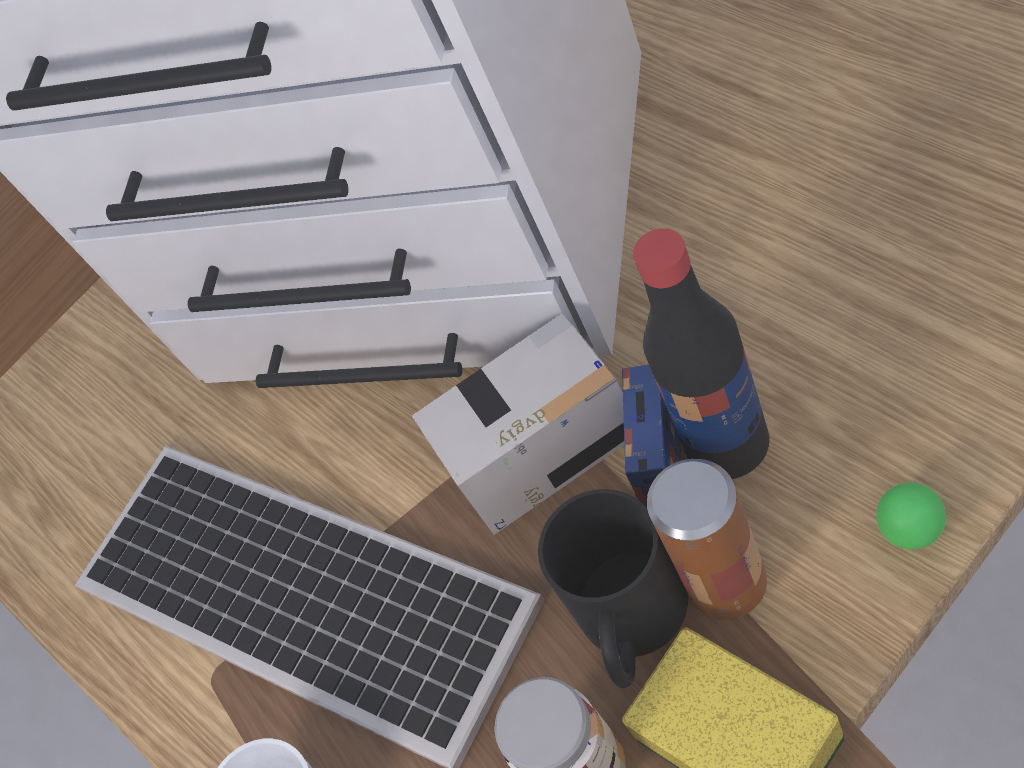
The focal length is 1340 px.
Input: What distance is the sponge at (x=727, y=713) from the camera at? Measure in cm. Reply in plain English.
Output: 80.5 cm or so.
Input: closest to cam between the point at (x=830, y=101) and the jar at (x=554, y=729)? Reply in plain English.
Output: The jar at (x=554, y=729), it seems.
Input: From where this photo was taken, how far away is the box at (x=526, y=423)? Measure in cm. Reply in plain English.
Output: Estimated at 90.9 cm.
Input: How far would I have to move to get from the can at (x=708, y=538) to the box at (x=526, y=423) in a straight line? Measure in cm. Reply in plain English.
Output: It's about 18.1 cm.
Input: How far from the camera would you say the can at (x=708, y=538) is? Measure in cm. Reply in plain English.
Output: 77.4 cm, roughly.
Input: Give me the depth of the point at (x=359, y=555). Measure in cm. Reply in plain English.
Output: Roughly 97.4 cm.
